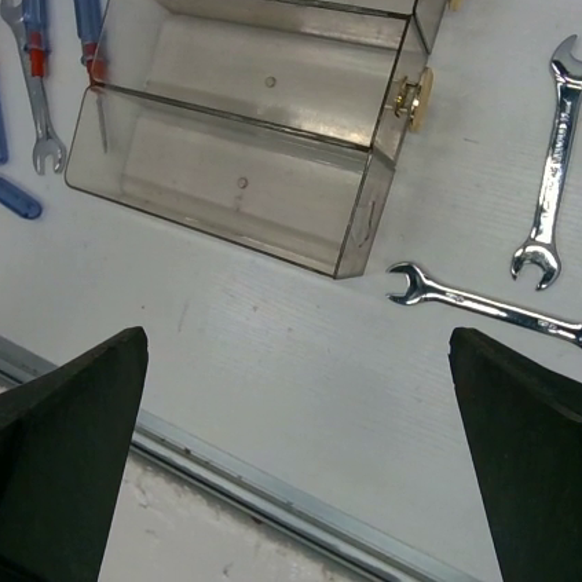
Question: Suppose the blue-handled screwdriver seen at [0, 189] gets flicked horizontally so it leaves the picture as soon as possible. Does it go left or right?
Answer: left

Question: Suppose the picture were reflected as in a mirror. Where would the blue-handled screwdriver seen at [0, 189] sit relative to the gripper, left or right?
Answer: right

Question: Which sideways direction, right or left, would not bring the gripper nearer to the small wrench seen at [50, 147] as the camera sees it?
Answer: right

